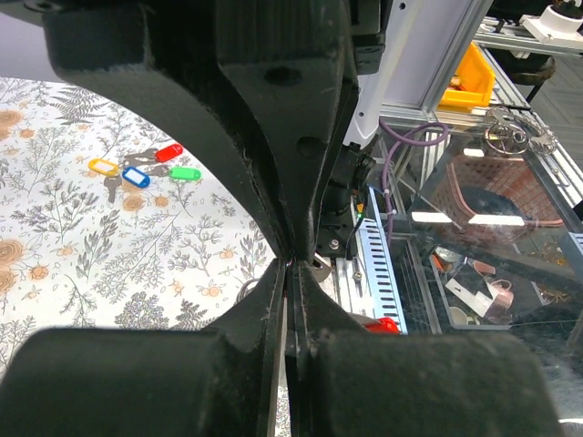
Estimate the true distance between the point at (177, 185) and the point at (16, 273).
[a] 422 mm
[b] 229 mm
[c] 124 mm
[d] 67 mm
b
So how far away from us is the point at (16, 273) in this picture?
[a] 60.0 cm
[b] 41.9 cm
b
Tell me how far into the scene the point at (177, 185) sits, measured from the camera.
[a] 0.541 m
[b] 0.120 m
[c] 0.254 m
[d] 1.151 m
a
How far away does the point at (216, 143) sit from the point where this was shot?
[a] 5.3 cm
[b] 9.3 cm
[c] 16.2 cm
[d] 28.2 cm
b
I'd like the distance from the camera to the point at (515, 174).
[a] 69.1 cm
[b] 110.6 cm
a
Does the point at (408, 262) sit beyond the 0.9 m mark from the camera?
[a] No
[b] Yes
a
